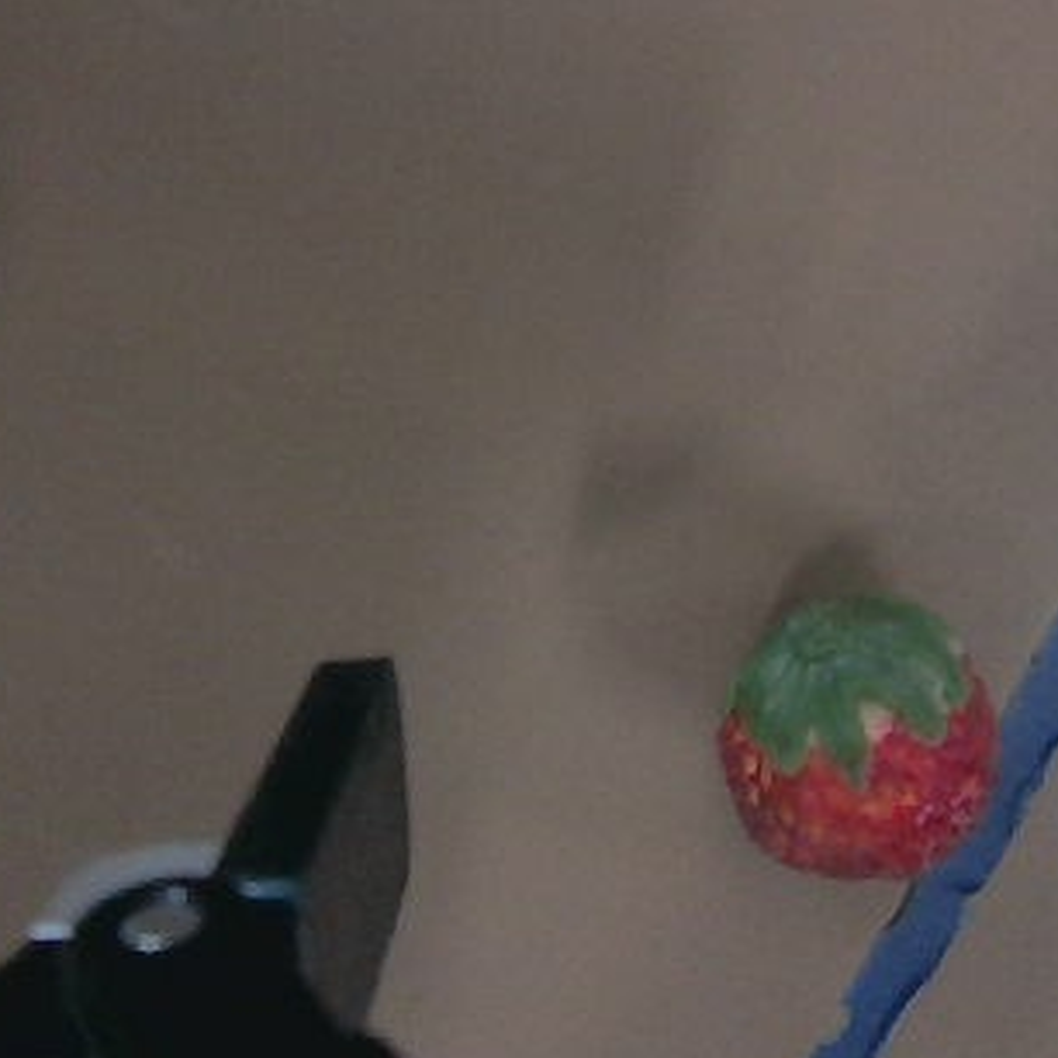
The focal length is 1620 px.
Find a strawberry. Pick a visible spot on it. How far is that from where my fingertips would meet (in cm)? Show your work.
Where the fingertips would meet: pixel (815, 735), depth ≈ 15.9 cm
Strawberry: pixel (859, 738), depth ≈ 17.6 cm
Ahead = object depth − fingertip depth = 17.6 − 15.9 = 1.7 cm
Right of the fingertips ≈ 0.6 cm
Down from the fingertips ≈ 0.4 cm
Straight-line distance = √(ahead² + right² + down²) = √(1.7² + 0.6² + 0.4²) = 1.8 cm
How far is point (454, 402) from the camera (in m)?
0.186
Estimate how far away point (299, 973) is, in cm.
10.6
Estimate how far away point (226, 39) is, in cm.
17.0
